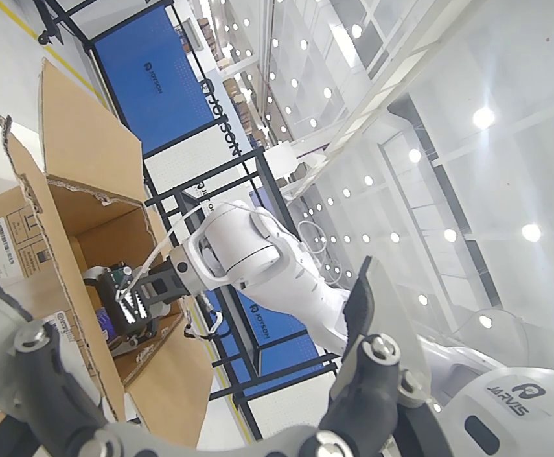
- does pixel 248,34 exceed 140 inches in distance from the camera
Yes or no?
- yes
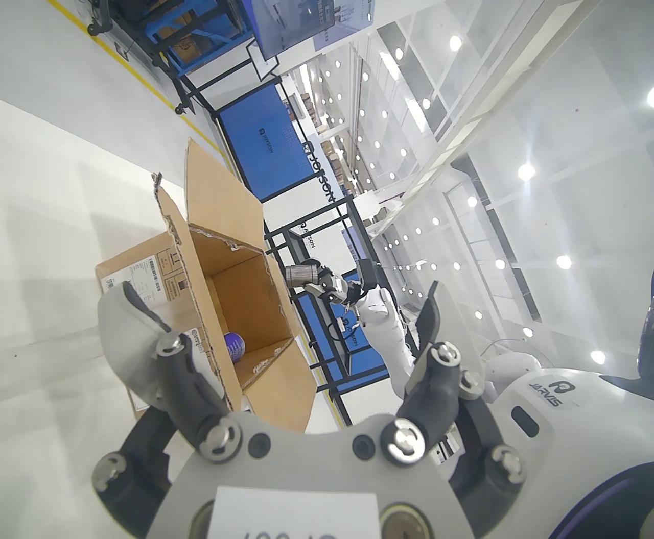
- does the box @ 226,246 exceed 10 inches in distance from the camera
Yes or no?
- yes
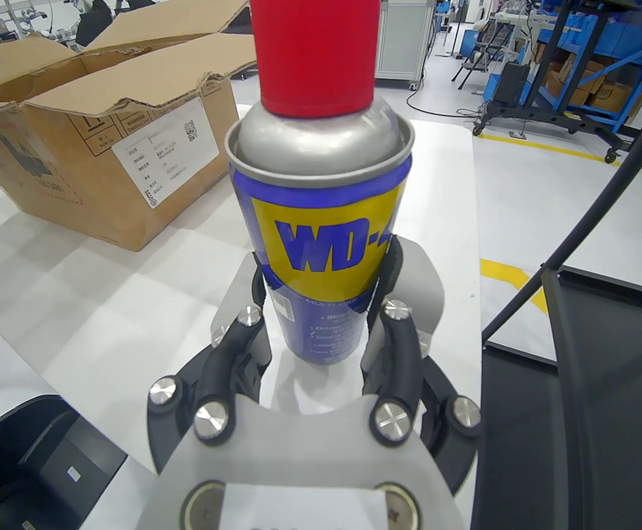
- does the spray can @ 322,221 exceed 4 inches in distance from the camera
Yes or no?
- no
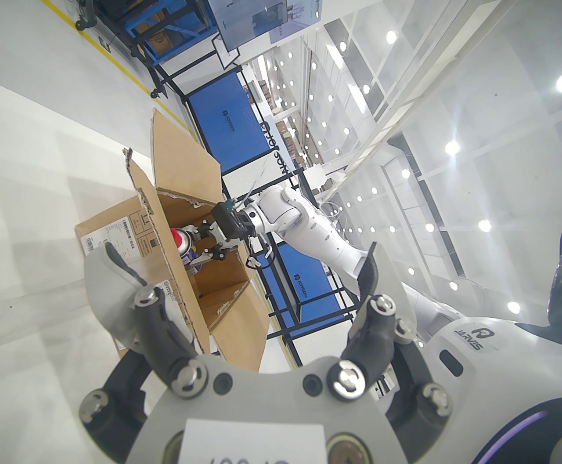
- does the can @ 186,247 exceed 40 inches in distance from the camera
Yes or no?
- no
